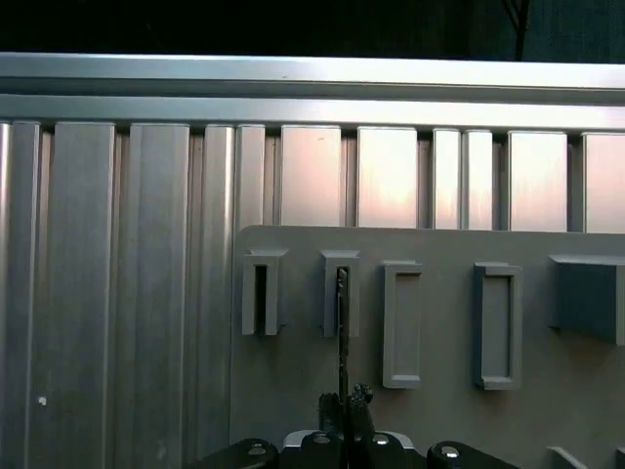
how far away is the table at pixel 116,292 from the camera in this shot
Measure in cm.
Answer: Close to 19.9 cm.
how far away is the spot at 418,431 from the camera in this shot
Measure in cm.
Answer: Close to 19.2 cm.
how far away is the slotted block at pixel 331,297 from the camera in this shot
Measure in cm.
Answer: Close to 17.6 cm.
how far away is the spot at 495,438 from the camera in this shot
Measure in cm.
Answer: Close to 19.3 cm.
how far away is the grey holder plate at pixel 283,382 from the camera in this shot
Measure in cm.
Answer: Close to 19.3 cm.
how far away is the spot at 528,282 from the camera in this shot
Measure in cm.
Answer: Close to 19.4 cm.
